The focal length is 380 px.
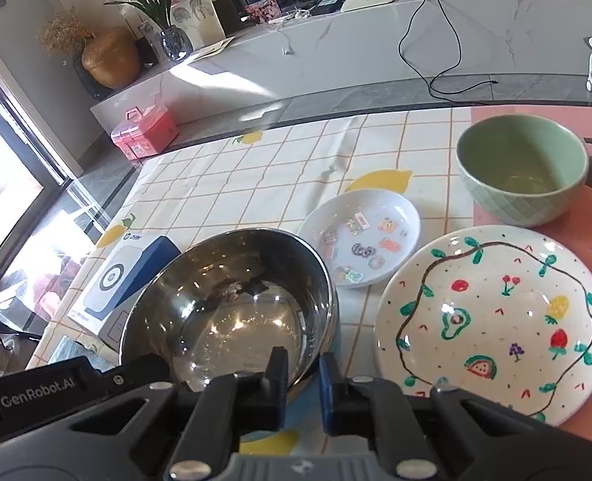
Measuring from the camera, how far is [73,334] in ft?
1.13

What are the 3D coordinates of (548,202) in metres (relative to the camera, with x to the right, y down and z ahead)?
(0.147, -0.025, 0.191)

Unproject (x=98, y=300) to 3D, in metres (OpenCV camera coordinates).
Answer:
(-0.181, 0.052, 0.318)

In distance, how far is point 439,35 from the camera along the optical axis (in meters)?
1.08

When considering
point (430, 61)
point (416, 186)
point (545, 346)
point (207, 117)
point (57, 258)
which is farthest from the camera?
point (57, 258)

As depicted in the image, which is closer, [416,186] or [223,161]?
[416,186]

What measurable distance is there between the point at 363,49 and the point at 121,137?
1.14 meters

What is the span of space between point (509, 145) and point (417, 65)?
1117 millimetres

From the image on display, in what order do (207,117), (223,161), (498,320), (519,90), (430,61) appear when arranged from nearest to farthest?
(498,320), (223,161), (519,90), (430,61), (207,117)

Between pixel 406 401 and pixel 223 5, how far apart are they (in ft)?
5.91

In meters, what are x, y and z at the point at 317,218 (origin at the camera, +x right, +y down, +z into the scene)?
(0.017, -0.018, 0.309)

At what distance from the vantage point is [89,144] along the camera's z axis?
2.03 meters

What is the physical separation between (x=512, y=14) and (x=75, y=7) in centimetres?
208.4

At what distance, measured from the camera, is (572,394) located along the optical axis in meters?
0.15

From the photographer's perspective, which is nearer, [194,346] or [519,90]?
[194,346]

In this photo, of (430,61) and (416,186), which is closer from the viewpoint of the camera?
(416,186)

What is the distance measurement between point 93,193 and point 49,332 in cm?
168.5

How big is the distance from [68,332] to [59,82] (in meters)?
2.09

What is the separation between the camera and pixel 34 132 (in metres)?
1.77

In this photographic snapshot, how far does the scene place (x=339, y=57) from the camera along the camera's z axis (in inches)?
50.32

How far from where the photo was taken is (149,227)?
425mm

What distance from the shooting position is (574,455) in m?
0.05

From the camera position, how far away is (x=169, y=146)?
165.9 centimetres
